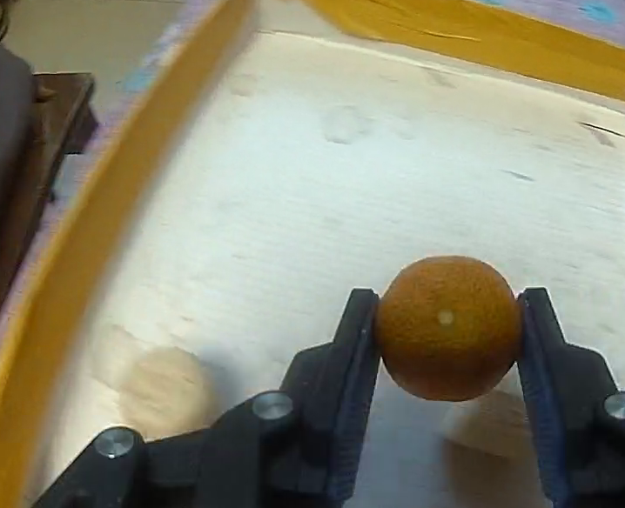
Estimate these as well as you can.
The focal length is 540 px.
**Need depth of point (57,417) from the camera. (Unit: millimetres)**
about 174 mm

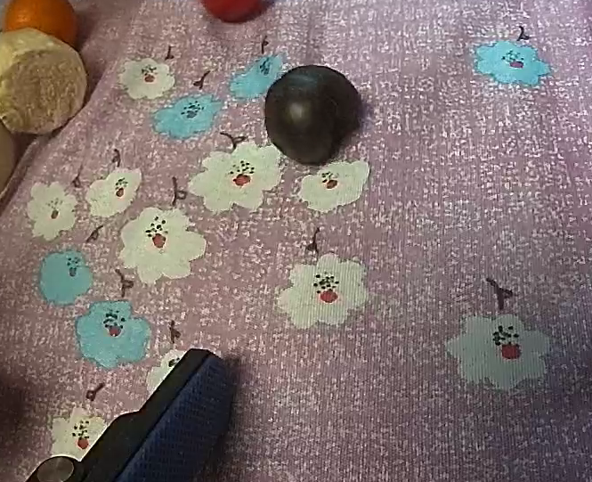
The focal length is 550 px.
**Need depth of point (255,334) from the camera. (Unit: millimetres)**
about 126 mm

